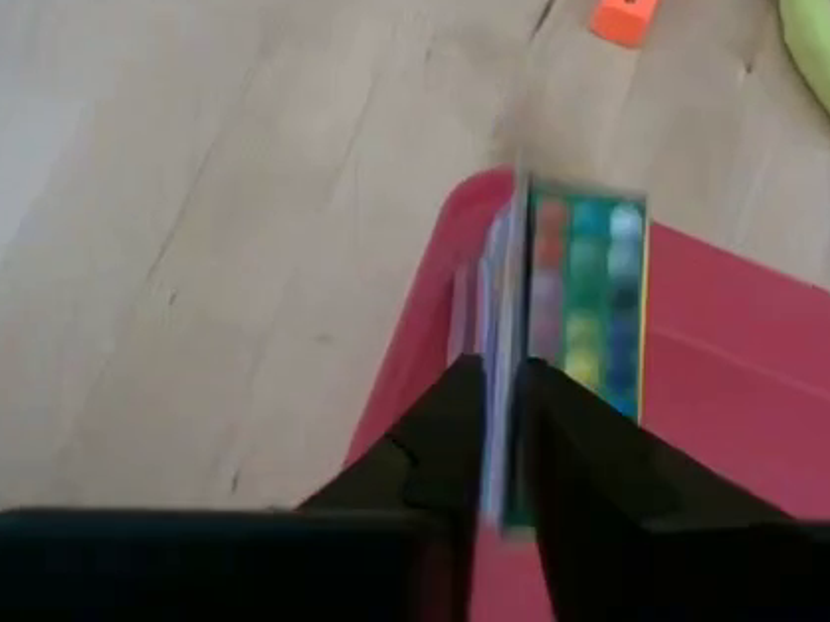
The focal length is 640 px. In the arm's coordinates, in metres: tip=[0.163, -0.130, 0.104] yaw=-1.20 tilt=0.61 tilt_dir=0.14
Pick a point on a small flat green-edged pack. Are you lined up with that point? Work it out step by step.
Small flat green-edged pack: pixel (575, 286)
Where the gripper would land if it went straight down: (414, 409)
Gap right in the picture ≈ 0.020 m
Gap up in the picture ≈ 0.020 m
Picture right, in the arm's axes = (cos(yaw), sin(yaw)) = (cos(-1.20), sin(-1.20)) = (0.362, -0.932)
Picture up, in the arm's axes = (-sin(yaw), cos(yaw)) = (0.932, 0.362)
Move = gap right × picture right + gap up × picture up = 0.020 × (0.362, -0.932) + 0.020 × (0.932, 0.362) = (0.026, -0.011) m
New position = tip + move = (0.163, -0.130) + (0.026, -0.011) = (0.189, -0.141) m
Distance to move = √(0.026² + (-0.011)²) = 0.028 m
Lined up (within 0.02 m)? 0.028 ≥ 0.02, so no
